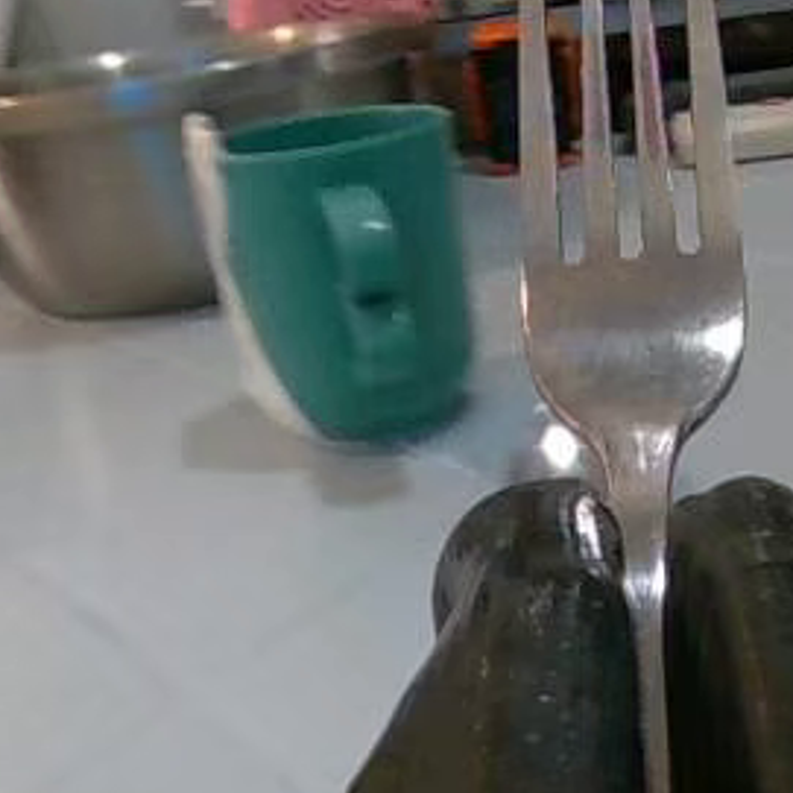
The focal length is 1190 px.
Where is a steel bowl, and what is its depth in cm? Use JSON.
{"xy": [59, 229], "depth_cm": 53.8}
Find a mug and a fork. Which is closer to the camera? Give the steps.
Mug: pixel (326, 209), depth ~ 33.4 cm
Fork: pixel (630, 337), depth ~ 11.9 cm
Comparison: 11.9 < 33.4
Closer: fork
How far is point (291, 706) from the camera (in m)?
0.267
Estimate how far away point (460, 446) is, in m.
0.378
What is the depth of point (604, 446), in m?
0.113
